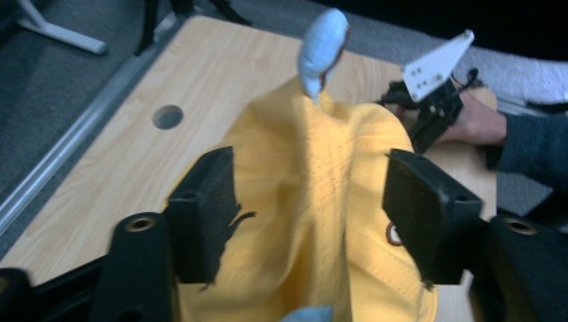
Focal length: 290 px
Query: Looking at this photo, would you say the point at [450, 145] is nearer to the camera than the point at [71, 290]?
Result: No
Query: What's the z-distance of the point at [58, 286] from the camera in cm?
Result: Around 6.3 cm.
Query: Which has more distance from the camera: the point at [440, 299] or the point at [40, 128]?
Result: The point at [40, 128], by depth.
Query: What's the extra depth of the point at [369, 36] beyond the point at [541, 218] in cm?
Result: The point at [369, 36] sits 85.4 cm further back.
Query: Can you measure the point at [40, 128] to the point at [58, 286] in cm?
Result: About 148.1 cm, straight-line.
